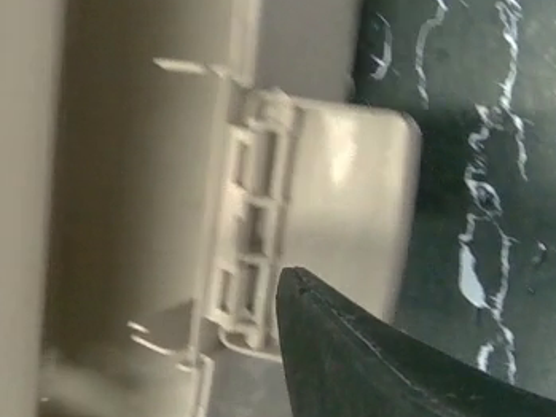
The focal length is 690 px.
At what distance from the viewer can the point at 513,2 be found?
0.956 feet

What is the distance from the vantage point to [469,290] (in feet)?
1.036

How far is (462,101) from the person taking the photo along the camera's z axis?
0.305 metres

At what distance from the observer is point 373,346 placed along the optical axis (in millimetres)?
104

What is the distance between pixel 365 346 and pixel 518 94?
218 mm

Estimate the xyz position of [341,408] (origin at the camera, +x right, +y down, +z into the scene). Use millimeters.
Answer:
(9, 29, 106)

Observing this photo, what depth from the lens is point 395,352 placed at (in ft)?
0.332

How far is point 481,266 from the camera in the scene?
0.311 metres

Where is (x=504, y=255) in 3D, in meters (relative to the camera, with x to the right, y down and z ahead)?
(0.090, 0.019, 0.307)

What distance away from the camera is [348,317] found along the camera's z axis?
0.113 meters

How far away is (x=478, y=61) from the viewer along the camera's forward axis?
0.984 feet

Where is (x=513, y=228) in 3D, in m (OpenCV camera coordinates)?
(0.093, 0.008, 0.304)

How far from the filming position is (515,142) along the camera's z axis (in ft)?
0.979
